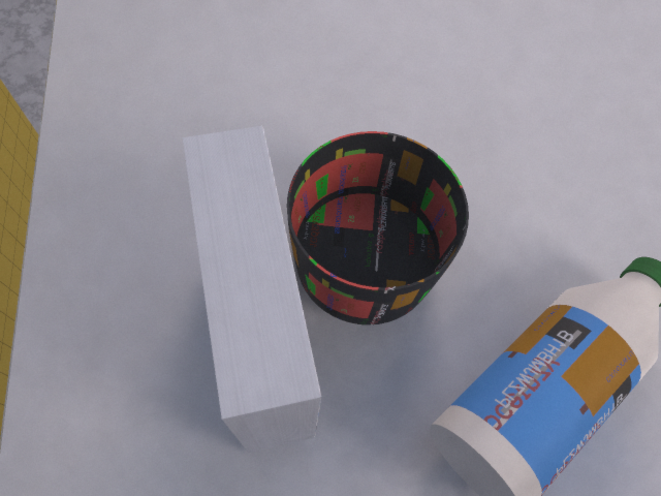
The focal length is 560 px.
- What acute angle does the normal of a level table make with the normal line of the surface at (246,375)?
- 0 deg
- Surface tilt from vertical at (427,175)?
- 3 deg
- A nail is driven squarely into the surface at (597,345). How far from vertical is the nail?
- 2 deg
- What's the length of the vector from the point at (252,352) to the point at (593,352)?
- 18.5 centimeters
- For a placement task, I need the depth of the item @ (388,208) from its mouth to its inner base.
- 6.4 centimeters
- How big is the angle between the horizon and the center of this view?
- 64 deg
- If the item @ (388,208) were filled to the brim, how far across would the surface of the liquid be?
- 10.1 centimeters
